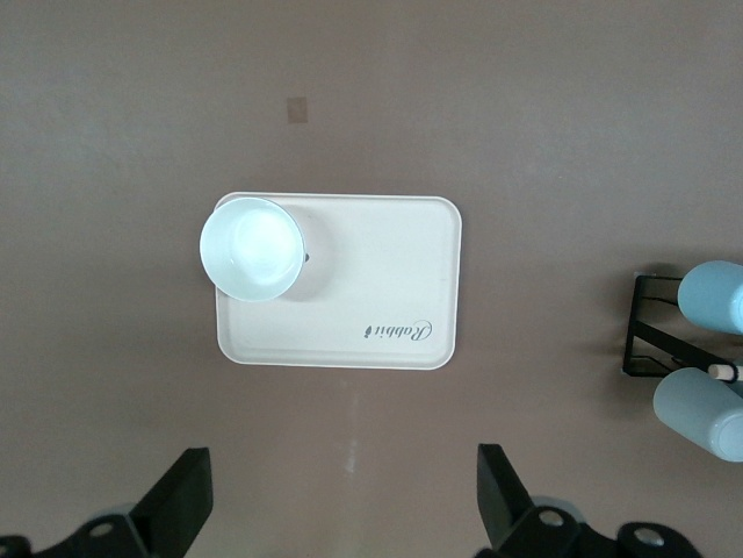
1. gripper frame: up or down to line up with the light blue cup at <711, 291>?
up
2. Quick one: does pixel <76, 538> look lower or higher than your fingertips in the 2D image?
lower
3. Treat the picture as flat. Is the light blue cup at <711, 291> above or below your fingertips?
above
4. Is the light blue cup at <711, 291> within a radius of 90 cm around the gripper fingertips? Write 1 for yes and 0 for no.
1
